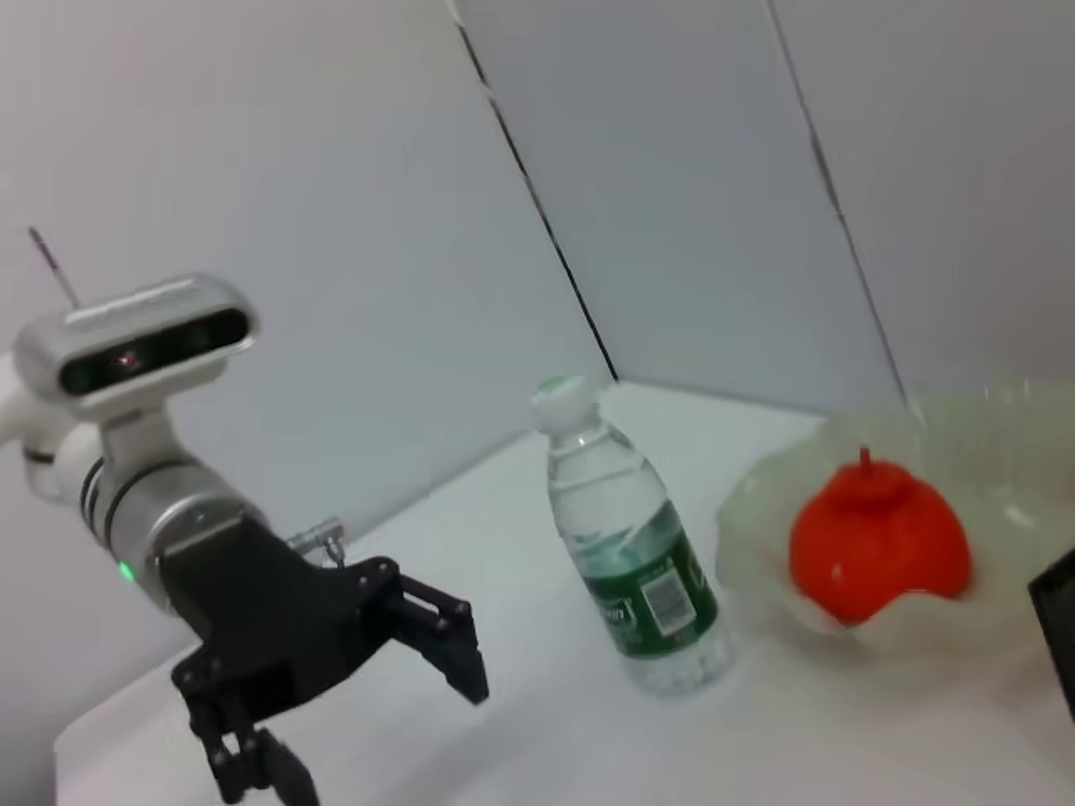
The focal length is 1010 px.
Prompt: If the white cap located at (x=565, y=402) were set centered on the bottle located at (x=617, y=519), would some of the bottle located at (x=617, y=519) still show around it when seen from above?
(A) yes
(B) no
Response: A

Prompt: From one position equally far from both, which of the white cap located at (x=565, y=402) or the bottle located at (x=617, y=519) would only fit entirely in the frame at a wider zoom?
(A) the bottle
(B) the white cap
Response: A

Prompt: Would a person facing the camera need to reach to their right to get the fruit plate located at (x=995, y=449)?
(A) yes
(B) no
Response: B

